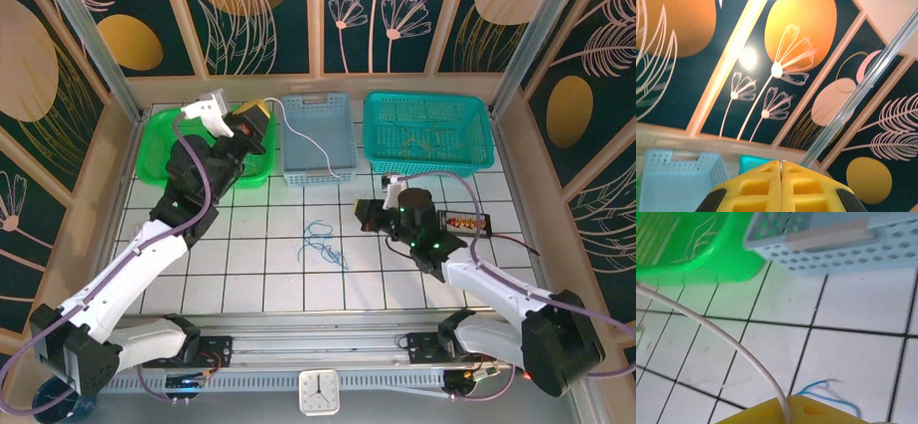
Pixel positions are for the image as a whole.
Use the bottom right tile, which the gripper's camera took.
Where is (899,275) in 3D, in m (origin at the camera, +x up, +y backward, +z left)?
(0.040, -0.282, -0.115)

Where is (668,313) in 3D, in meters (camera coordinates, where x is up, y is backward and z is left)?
(0.008, -0.529, 0.189)

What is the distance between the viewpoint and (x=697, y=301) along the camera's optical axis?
0.488m

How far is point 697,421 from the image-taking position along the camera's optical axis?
366mm

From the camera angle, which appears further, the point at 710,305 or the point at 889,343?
the point at 710,305

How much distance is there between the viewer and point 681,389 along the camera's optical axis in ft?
1.354

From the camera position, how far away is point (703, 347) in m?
0.423

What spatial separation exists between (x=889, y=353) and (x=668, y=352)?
342 millimetres

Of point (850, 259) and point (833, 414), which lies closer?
point (833, 414)

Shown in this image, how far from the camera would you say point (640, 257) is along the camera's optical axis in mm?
603

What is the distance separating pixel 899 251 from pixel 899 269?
0.034 metres

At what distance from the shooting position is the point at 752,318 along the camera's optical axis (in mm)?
385

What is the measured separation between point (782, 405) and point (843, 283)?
254mm

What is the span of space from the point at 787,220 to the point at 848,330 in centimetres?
15.9

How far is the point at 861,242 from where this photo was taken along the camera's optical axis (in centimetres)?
25.1

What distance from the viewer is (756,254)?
39.7 cm

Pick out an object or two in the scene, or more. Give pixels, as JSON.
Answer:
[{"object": "whitish cable", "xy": [700, 315]}]

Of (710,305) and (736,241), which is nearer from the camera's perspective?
(736,241)
